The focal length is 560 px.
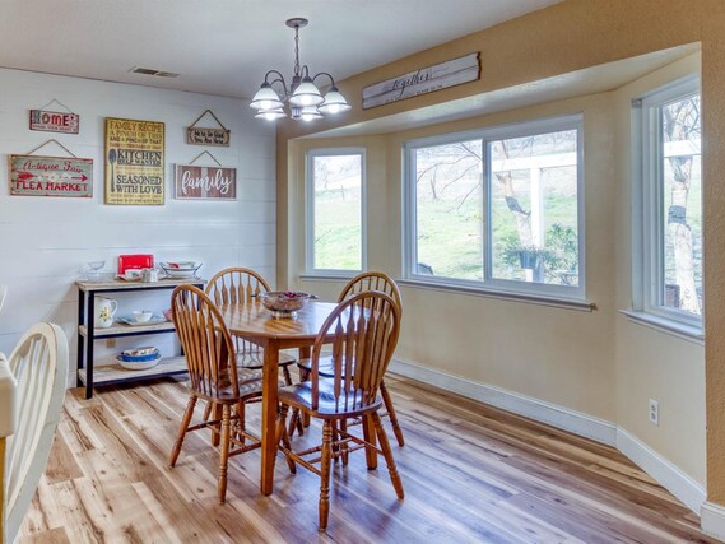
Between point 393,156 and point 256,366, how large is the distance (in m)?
2.34

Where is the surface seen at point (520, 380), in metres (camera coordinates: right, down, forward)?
(1.04, 0.72, 3.71)

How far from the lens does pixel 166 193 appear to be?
186 inches

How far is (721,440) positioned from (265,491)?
1918mm

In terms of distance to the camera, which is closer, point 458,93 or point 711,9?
point 711,9

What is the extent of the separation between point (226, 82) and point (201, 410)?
2.55m

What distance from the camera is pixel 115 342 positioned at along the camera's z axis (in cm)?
459

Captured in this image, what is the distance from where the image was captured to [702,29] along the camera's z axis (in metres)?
2.25

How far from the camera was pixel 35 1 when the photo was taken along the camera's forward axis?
9.50ft

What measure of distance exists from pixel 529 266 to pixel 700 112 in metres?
1.54

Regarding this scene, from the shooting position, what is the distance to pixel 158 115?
15.3 ft

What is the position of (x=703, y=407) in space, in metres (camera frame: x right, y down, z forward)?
(1.46, 0.58, 2.40)

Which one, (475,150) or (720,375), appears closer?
(720,375)

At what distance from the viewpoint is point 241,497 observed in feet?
8.33

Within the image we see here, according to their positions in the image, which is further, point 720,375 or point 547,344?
point 547,344

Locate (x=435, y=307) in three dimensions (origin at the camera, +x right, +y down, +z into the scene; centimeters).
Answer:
(56, 28, 435)

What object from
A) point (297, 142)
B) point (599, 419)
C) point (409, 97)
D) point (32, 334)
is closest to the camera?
point (32, 334)

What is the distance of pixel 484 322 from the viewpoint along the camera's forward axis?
12.9 feet

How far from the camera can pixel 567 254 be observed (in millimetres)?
3500

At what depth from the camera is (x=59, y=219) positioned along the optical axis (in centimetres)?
427

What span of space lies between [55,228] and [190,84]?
1.54m

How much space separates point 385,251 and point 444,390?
1.26 m

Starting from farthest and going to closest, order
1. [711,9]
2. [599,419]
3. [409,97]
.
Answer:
[409,97] → [599,419] → [711,9]
